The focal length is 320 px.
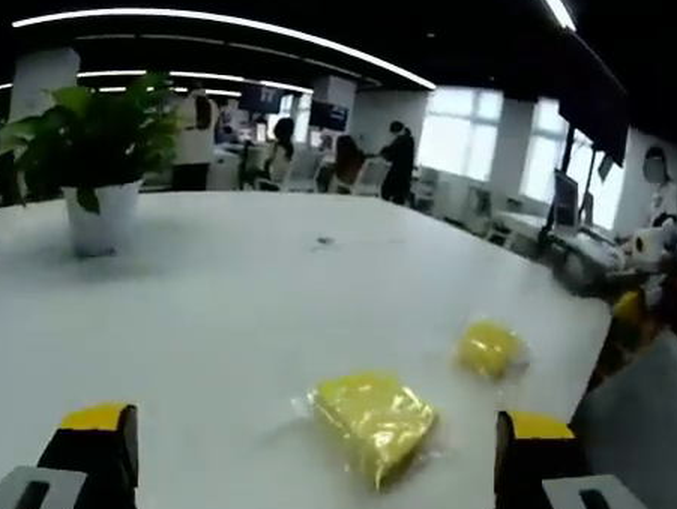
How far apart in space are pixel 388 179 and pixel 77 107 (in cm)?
348.0

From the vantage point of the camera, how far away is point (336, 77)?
559.6 centimetres

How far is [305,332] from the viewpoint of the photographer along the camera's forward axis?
1.238ft

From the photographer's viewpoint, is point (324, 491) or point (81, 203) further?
point (81, 203)

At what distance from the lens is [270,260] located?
0.567 metres

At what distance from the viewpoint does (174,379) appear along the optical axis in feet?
0.837

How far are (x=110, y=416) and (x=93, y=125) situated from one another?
46.8 cm

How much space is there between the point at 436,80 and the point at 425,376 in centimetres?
566.4

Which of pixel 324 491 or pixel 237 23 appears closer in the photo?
pixel 324 491

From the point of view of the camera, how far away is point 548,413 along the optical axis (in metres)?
0.281

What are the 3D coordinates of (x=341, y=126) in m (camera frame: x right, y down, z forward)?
(0.053, -1.583, 3.732)

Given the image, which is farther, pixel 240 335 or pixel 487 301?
pixel 487 301

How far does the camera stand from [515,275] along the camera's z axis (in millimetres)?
762

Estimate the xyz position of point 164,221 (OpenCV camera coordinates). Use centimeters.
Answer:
(-41.0, -8.0, 66.9)

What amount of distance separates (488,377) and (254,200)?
2.900 feet

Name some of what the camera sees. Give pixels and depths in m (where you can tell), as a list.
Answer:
- potted plant (99, 156): 0.377 m
- round block (490, 347): 0.336 m
- grey chair (662, 457)
- square block (374, 421): 0.213 m

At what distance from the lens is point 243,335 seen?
34.7 centimetres

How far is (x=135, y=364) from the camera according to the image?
256 millimetres
